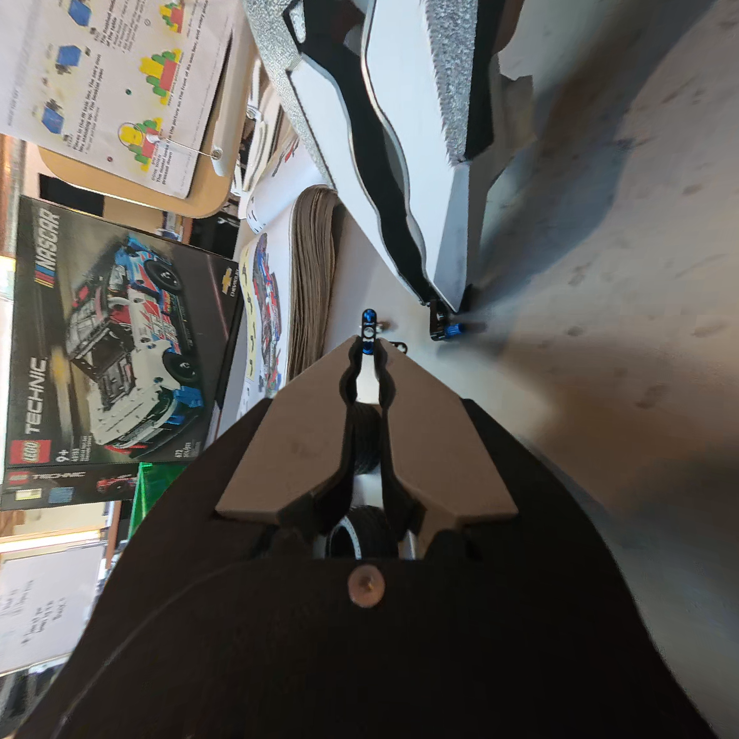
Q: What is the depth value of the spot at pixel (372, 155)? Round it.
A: Approximately 5 inches.
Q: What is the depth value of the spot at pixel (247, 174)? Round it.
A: Approximately 22 inches.
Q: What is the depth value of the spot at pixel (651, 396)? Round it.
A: Approximately 3 inches.
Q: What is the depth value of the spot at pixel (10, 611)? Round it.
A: Approximately 84 inches.
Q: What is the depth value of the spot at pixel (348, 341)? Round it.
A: Approximately 5 inches.
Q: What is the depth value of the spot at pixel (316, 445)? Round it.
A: Approximately 3 inches.
